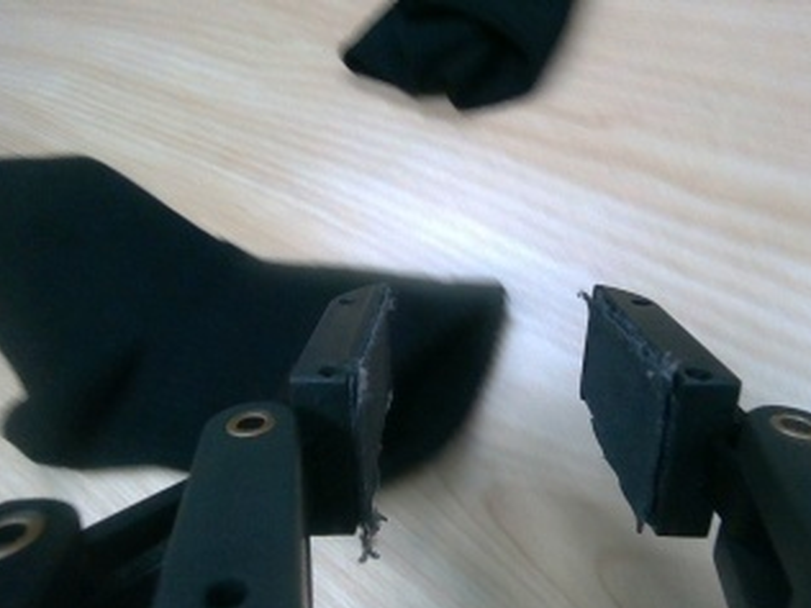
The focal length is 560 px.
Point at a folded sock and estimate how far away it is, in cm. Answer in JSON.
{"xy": [468, 44], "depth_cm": 20.6}
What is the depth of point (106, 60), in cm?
29.1
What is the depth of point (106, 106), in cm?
27.0
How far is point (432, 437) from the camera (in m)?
0.153
